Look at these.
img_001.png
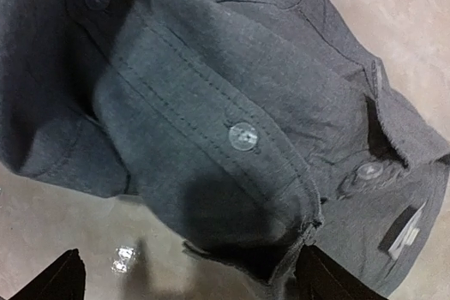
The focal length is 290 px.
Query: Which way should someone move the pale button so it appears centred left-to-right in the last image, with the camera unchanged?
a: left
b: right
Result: a
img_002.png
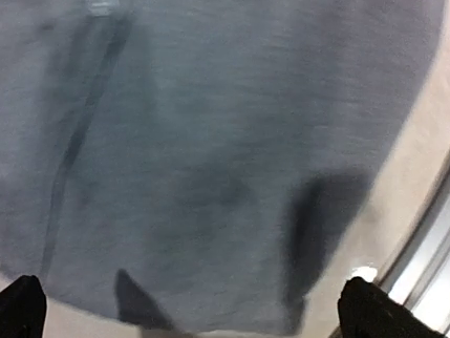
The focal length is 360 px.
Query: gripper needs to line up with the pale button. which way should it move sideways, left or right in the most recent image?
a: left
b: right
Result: a
